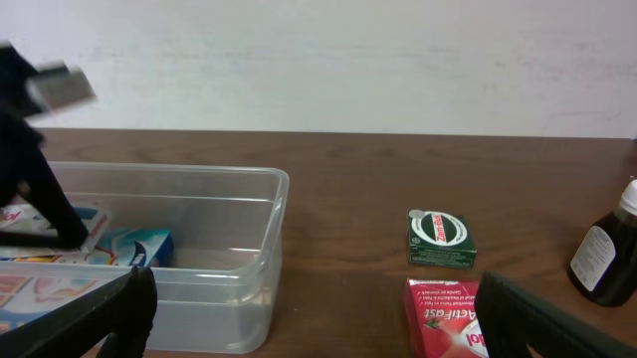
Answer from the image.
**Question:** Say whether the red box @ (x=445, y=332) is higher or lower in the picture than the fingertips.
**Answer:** Lower.

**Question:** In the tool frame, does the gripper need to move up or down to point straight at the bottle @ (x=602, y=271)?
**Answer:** Down.

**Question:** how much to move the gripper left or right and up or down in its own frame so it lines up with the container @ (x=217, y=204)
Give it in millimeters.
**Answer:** Left 96 mm, down 81 mm.

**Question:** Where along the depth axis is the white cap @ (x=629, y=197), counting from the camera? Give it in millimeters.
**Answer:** About 253 mm.

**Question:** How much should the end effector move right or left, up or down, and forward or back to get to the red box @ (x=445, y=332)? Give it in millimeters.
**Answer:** Right 90 mm, down 121 mm, forward 88 mm.

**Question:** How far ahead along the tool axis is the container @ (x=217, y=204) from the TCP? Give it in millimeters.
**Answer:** About 200 mm.

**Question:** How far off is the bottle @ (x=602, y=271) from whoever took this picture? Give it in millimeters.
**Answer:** About 272 mm.

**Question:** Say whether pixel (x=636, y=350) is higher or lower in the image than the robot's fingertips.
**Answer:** Lower.

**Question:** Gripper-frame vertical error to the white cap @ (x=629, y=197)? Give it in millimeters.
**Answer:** Down 48 mm.

